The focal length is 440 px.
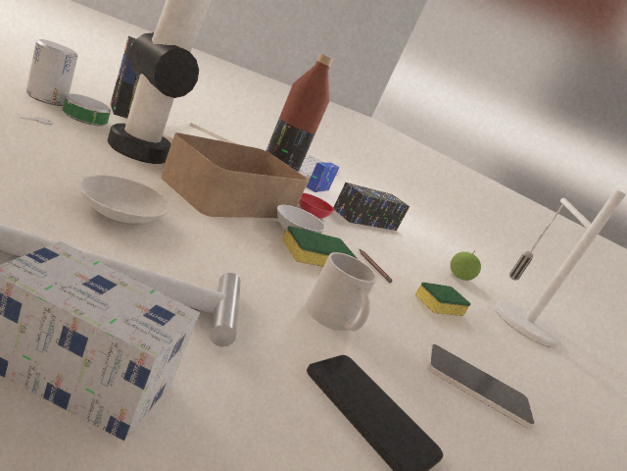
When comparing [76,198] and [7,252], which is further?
[76,198]

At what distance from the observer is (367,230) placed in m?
1.064

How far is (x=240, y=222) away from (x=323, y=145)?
124.5 cm

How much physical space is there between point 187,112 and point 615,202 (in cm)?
114.9

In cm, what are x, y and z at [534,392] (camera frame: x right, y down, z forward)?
(33.1, 23.6, 66.5)

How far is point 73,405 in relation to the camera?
1.041 feet

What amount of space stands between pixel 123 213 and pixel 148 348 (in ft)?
1.023

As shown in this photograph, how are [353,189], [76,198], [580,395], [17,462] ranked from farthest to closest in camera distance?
[353,189] → [580,395] → [76,198] → [17,462]

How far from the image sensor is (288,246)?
753 millimetres

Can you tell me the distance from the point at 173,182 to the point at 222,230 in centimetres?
14.4

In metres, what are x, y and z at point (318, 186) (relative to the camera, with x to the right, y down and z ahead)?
(0.014, -0.128, 1.170)

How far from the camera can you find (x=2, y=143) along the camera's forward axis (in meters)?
0.655

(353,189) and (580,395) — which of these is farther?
(353,189)

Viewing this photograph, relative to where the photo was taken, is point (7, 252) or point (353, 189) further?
point (353, 189)

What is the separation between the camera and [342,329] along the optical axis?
58.6 centimetres

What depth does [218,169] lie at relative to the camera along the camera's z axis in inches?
27.88

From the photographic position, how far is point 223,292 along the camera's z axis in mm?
502

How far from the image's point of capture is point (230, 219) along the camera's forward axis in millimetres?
766

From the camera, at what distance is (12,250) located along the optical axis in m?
0.436

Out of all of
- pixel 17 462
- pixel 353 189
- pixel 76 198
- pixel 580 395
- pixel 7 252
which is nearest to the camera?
pixel 17 462

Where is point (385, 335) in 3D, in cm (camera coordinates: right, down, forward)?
(10.2, 14.1, 62.9)

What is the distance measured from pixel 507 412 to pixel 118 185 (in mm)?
618

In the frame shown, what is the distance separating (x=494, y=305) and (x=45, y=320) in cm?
87.6
